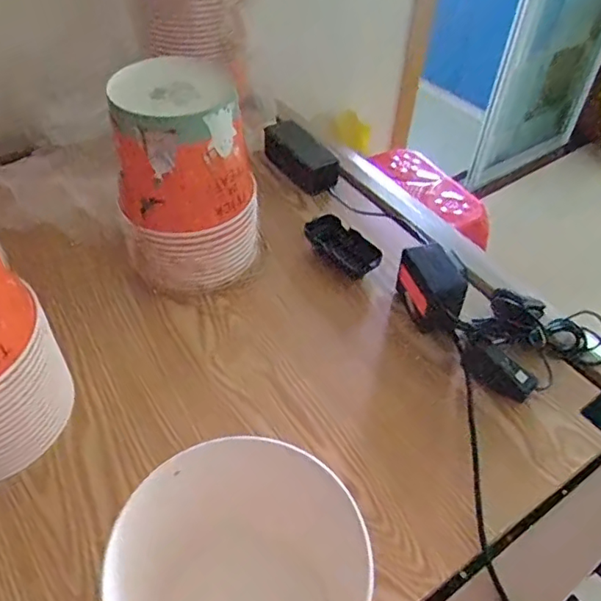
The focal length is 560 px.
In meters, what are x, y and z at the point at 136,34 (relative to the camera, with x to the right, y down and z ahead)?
(-0.226, -0.367, 0.771)

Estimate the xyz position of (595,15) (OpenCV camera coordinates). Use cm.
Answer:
(110.0, -106.1, 208.4)

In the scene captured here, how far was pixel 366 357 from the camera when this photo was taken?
0.62 m

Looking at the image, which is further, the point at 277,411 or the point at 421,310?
the point at 421,310

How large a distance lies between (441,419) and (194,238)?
326mm

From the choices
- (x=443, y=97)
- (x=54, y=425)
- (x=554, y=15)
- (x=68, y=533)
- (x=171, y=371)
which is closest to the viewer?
(x=68, y=533)

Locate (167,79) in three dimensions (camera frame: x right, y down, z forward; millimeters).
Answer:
(-135, -224, 568)

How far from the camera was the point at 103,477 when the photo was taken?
516mm

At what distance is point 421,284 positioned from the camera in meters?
0.63

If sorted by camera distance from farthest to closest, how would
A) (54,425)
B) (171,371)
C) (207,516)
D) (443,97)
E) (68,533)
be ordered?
1. (443,97)
2. (171,371)
3. (54,425)
4. (68,533)
5. (207,516)

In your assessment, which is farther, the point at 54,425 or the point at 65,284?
the point at 65,284

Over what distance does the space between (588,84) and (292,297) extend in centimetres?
224.4

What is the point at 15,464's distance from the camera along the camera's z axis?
20.17 inches

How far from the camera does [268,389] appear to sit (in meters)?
0.58

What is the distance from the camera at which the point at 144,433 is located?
55.0 centimetres

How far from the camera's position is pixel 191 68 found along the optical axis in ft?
1.86

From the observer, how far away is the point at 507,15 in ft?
6.63

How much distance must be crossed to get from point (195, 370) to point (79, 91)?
486mm

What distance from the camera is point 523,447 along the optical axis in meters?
0.55

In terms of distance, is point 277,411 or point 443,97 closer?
point 277,411

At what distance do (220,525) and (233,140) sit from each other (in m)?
0.38

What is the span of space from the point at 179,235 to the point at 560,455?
1.481 feet

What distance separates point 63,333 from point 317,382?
29.2 centimetres
